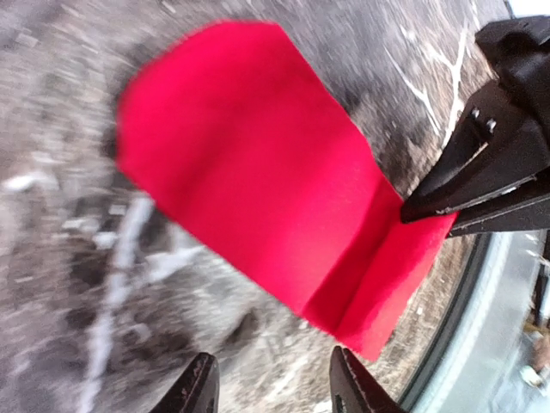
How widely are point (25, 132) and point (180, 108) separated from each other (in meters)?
0.051

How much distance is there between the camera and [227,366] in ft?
0.349

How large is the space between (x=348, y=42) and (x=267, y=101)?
2.48 inches

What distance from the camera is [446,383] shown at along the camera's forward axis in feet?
0.736

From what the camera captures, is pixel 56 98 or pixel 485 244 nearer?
pixel 56 98

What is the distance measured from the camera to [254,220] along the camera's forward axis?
0.345 feet

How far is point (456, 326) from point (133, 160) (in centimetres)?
28.4

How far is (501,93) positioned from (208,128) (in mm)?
125

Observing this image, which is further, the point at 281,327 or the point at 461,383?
the point at 461,383

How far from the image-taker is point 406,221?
0.130 metres

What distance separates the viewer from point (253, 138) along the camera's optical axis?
0.102 m

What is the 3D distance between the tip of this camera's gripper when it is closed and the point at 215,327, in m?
0.026

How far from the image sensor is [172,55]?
86 mm

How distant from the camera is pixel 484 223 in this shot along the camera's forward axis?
10.4 cm

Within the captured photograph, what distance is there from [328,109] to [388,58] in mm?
66

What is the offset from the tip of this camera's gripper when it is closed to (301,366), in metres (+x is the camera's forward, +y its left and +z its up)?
(0.036, -0.014, -0.024)

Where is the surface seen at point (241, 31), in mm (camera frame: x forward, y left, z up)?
(96, 10, 66)

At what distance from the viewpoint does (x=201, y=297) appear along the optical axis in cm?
10.0

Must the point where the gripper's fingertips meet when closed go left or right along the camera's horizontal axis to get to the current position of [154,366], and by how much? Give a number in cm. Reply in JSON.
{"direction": "left", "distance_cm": 4.3}

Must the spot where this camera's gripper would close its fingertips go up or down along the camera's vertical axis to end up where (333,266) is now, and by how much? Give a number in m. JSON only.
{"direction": "up", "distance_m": 0.026}

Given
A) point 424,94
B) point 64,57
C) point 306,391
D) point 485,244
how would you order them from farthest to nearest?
point 485,244 → point 424,94 → point 306,391 → point 64,57

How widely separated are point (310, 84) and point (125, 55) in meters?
0.071

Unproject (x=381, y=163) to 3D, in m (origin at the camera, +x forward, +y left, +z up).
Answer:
(0.142, -0.058, 0.022)

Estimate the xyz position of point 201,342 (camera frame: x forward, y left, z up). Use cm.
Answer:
(10.1, 2.5, -5.0)

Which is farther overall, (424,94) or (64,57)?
(424,94)

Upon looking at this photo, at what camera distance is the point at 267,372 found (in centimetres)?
11.7

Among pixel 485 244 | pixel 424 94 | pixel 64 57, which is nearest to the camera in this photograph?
pixel 64 57
